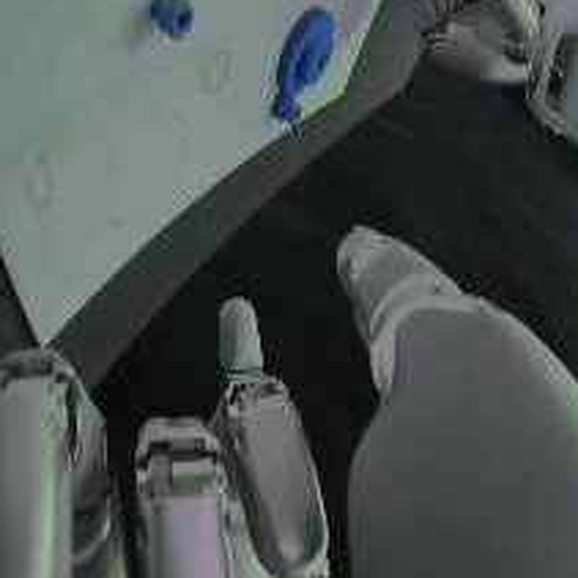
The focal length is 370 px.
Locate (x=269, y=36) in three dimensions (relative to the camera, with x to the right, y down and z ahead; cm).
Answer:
(-1.6, -13.9, 23.7)

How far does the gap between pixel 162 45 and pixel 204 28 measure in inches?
1.09

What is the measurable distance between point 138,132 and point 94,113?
0.035m

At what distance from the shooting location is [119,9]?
0.126 meters

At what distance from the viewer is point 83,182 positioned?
0.161m

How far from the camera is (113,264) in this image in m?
0.220

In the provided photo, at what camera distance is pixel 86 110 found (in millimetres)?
141

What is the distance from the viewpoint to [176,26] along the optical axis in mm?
129

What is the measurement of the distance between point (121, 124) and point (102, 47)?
0.127 ft

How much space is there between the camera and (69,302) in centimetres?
19.4

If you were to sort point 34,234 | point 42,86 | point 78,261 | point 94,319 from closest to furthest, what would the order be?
point 42,86, point 34,234, point 78,261, point 94,319

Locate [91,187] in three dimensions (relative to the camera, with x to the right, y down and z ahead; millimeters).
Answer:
(-96, -42, 168)

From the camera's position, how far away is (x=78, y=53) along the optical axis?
0.397 ft

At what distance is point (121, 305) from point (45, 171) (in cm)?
13.9

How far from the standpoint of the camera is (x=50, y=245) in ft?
0.523

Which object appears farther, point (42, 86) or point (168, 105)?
point (168, 105)

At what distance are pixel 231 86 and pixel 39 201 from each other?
0.137m

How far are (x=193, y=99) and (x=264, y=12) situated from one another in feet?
0.205

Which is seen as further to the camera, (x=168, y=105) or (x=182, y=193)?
(x=182, y=193)

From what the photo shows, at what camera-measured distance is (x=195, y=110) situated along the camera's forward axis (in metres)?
0.215

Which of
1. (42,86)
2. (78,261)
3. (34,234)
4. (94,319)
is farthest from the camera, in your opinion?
(94,319)

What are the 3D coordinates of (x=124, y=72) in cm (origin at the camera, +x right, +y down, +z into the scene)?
(-7.2, -7.8, 14.8)

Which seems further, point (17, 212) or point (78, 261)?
point (78, 261)
